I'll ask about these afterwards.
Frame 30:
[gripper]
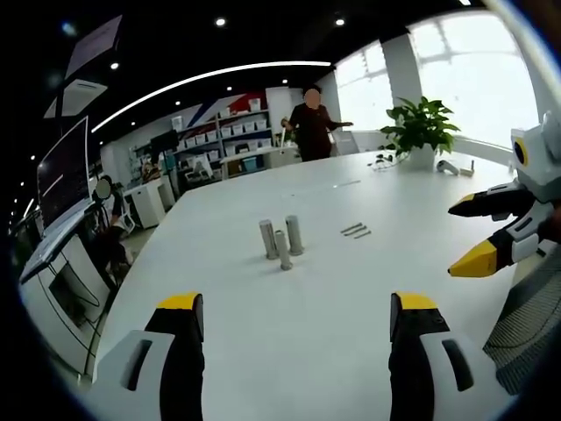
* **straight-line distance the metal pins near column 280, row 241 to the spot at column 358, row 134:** 393.4 cm
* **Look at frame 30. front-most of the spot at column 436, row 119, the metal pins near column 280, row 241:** the metal pins near column 280, row 241
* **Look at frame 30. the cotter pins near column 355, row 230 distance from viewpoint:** 34.5 cm
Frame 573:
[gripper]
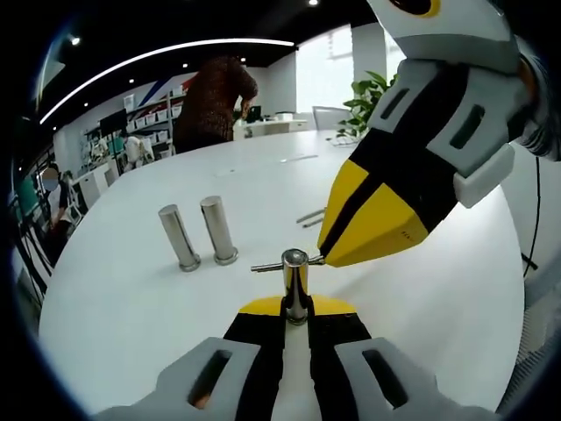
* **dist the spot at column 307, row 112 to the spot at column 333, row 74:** 113.9 cm
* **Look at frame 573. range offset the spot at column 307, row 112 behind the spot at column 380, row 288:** 350.8 cm
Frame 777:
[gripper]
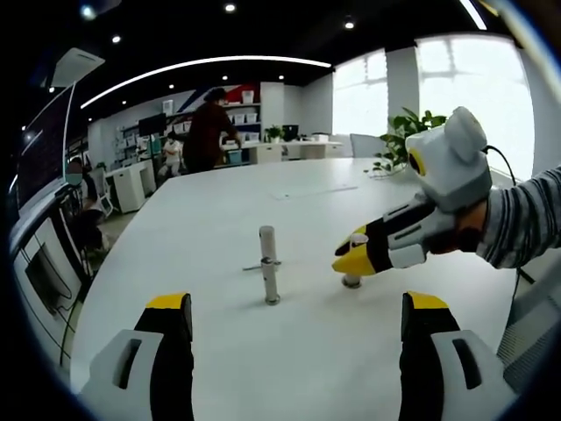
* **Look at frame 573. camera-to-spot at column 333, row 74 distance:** 265.4 cm
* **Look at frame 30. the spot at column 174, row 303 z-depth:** 7.5 cm
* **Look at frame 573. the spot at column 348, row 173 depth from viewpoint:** 8.8 cm
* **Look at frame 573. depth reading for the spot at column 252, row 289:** 14.4 cm
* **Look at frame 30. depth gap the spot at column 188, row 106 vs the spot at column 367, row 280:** 396.0 cm
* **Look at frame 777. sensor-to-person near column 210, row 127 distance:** 144.8 cm
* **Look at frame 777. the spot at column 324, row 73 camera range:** 383.1 cm
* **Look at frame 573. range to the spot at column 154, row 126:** 340.0 cm
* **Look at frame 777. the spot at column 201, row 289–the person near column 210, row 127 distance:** 164.7 cm
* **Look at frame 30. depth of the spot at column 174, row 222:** 53.5 cm
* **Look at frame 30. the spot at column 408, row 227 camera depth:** 31.7 cm
